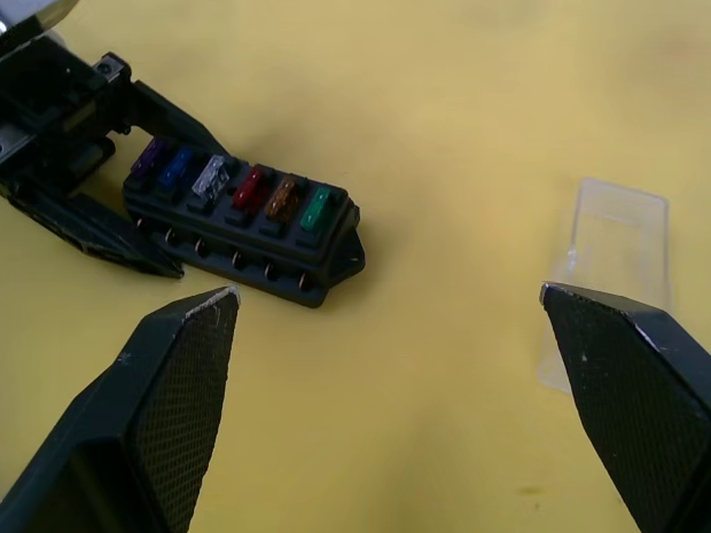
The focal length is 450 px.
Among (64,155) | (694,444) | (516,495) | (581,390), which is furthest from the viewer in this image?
(64,155)

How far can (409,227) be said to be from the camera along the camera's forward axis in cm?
21.1

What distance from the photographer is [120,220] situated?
190mm

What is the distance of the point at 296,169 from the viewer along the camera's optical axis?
23.0 centimetres

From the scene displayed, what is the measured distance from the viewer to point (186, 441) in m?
0.071

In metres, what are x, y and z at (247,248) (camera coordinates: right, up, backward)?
(-0.044, 0.008, -0.183)

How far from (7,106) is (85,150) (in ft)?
0.126

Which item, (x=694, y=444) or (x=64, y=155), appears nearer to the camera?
(x=694, y=444)

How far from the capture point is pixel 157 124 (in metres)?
0.218

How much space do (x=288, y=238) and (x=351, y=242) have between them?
0.029m

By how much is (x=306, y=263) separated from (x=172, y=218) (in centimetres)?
6.1

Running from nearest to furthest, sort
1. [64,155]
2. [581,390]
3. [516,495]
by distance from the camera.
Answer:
[581,390], [516,495], [64,155]

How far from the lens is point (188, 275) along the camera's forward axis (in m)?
0.207

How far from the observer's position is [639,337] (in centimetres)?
7.0

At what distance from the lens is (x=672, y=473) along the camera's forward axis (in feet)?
0.210

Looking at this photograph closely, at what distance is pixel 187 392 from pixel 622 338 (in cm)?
7.2

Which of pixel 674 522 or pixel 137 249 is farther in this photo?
pixel 137 249

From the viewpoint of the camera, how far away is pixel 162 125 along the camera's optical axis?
217mm

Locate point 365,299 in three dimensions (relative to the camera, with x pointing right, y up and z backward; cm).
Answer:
(0.4, -1.4, -19.6)

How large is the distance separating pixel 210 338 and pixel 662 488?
7.6 cm

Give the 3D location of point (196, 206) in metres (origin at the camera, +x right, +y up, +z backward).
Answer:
(-0.065, 0.024, -0.182)

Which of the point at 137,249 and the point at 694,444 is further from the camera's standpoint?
the point at 137,249

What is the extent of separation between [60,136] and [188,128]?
0.177 feet
